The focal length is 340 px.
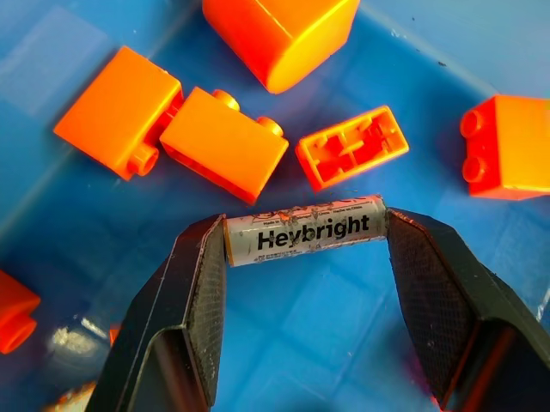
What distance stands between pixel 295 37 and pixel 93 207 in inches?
2.89

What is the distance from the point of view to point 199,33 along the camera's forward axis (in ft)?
0.369

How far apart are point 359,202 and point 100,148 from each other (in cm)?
7.2

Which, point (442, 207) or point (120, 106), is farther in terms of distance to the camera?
point (442, 207)

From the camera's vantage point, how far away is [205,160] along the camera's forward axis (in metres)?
0.088

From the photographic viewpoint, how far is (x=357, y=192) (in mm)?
109

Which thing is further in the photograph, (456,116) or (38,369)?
(456,116)

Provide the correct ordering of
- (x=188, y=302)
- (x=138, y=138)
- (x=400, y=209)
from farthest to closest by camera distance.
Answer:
(x=400, y=209) > (x=138, y=138) > (x=188, y=302)

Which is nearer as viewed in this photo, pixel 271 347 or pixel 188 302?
pixel 188 302

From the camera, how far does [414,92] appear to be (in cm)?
11.7

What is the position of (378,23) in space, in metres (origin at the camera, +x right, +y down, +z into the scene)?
(0.038, -0.064, 0.118)

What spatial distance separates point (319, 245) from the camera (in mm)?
99

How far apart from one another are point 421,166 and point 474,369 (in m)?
0.067

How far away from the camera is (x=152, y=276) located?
0.069 meters

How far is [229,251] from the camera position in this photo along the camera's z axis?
0.316 ft

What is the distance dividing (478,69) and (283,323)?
11.0 centimetres

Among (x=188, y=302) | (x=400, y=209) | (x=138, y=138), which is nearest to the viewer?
(x=188, y=302)

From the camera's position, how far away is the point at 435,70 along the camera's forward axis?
0.391 feet

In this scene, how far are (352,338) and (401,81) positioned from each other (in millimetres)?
87

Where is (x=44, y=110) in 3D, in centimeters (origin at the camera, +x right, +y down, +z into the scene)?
(-5.8, -2.4, 8.5)

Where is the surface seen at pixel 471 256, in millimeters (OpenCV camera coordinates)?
(40, 10, 68)

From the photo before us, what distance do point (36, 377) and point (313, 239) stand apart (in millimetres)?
83

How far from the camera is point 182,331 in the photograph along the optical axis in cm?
5.9
